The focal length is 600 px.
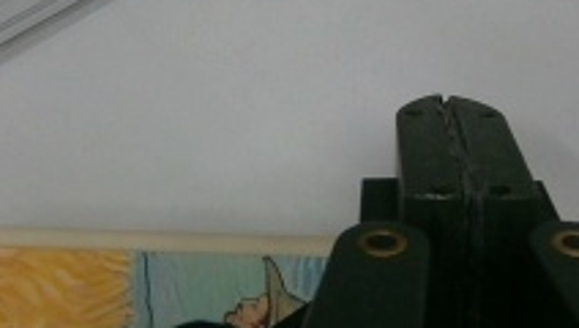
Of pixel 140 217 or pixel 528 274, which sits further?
pixel 140 217

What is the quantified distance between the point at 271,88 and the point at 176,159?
0.081 feet

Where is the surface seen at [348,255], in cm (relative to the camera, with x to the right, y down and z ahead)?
(0.7, 1.0, 7.0)

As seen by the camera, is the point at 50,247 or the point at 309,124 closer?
the point at 50,247

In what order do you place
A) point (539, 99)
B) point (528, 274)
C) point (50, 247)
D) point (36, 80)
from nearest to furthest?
1. point (528, 274)
2. point (50, 247)
3. point (539, 99)
4. point (36, 80)

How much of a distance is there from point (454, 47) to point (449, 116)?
0.04 m

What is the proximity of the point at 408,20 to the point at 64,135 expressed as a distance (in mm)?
78

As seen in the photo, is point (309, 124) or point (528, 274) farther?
point (309, 124)

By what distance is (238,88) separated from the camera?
5.21 inches

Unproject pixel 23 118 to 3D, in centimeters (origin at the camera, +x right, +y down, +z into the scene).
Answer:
(-5.6, -1.0, 13.7)

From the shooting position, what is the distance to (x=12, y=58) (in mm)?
145

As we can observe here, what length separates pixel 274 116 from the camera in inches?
5.05

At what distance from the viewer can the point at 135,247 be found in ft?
0.34

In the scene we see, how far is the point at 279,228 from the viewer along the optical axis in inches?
4.62

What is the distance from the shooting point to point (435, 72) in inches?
4.98

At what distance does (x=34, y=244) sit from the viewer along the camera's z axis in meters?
0.10

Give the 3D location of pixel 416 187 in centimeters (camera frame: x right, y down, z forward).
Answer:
(1.7, 0.3, 7.7)

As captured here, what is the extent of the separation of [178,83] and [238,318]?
63mm

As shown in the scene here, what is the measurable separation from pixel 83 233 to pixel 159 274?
0.04m

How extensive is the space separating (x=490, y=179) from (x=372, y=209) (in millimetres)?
17

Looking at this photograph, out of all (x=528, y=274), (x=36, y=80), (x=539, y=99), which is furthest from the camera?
(x=36, y=80)

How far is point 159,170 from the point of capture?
0.13 metres

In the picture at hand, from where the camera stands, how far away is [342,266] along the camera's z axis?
68 mm
